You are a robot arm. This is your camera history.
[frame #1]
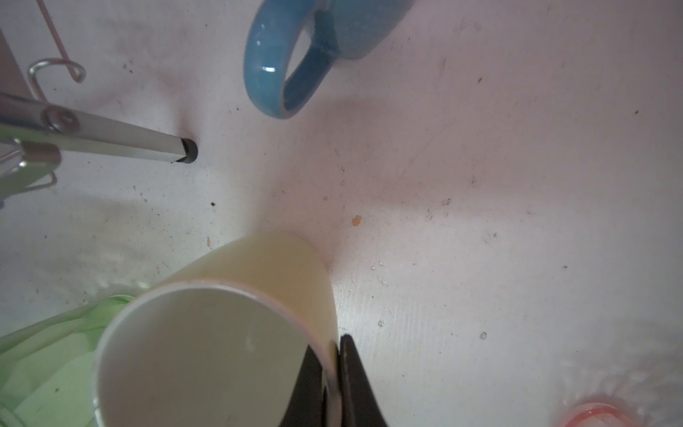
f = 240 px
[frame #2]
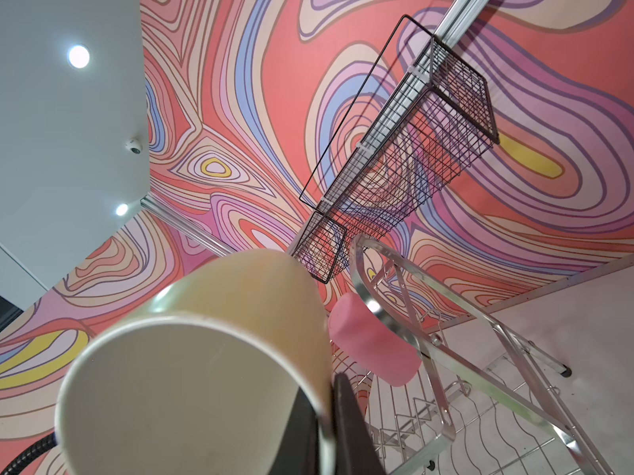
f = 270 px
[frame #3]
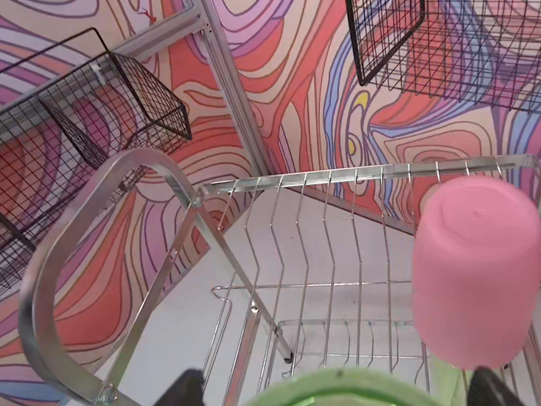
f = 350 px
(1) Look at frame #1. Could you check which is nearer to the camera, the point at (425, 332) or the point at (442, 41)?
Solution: the point at (442, 41)
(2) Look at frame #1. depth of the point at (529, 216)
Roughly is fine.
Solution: 16 cm
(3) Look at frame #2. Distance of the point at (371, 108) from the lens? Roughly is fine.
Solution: 46 cm
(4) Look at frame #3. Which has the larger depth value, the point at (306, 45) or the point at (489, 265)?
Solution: the point at (306, 45)
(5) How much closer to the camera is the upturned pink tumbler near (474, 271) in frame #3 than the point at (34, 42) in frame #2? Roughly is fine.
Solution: 88 cm
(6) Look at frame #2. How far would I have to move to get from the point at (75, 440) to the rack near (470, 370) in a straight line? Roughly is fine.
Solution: 27 cm
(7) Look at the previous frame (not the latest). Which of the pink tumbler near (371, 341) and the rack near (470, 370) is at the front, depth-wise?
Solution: the rack
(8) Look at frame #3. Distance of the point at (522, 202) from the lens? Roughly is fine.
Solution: 17 cm
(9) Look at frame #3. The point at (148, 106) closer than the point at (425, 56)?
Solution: no
